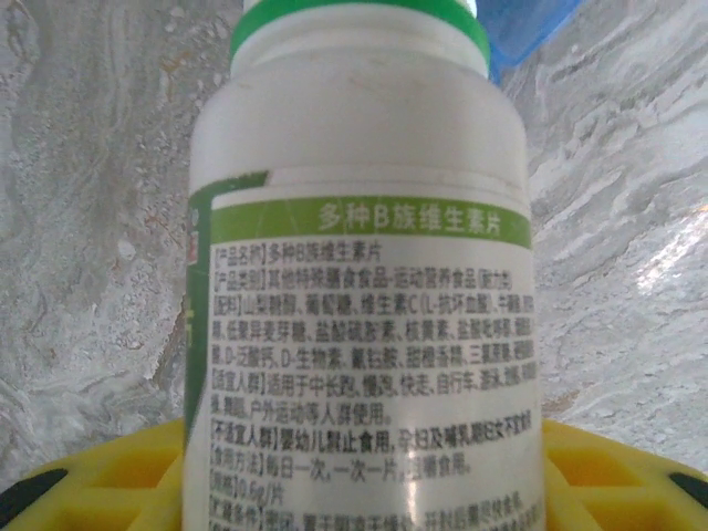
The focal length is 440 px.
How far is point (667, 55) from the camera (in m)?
0.110
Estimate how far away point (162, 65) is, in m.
0.156
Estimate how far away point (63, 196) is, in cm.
20.2
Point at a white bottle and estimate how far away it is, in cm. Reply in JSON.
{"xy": [362, 398], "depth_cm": 4.7}
